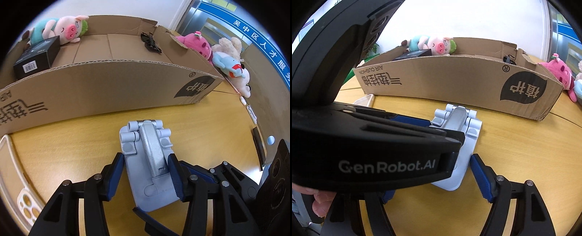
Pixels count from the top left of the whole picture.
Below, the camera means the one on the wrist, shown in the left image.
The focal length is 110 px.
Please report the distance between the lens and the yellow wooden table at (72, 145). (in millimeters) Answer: Roughly 116 millimeters from the viewpoint.
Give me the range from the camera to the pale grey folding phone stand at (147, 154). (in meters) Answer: Roughly 0.118 meters.
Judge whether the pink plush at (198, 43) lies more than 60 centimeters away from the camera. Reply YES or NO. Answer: NO
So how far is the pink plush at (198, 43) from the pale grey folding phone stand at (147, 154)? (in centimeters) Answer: 46.6 centimeters
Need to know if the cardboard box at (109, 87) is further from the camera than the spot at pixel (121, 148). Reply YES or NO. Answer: NO
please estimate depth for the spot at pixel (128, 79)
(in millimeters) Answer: Close to 101 millimeters.
